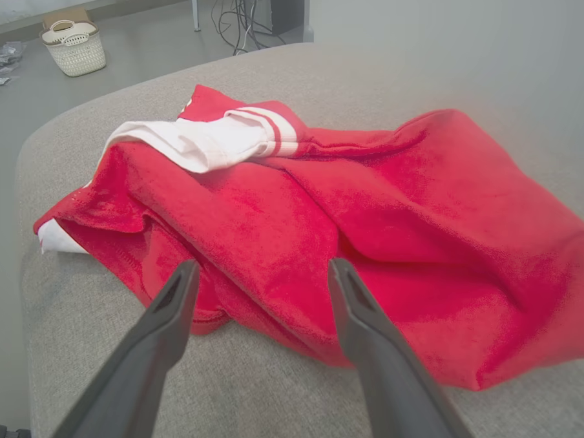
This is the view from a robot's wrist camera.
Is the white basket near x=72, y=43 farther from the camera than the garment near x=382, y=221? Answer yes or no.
yes
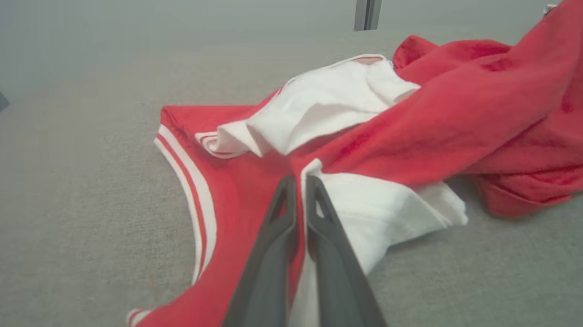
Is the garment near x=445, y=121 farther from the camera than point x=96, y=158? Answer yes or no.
no
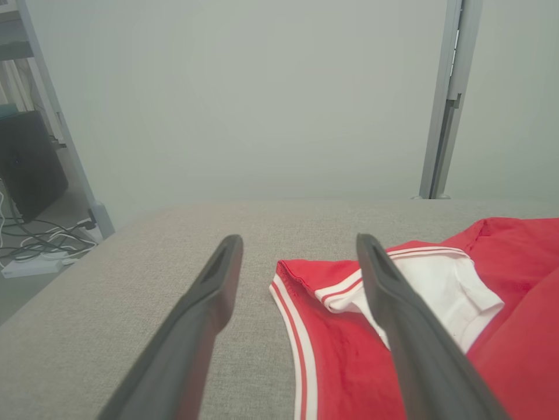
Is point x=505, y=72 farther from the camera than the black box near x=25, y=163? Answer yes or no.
no
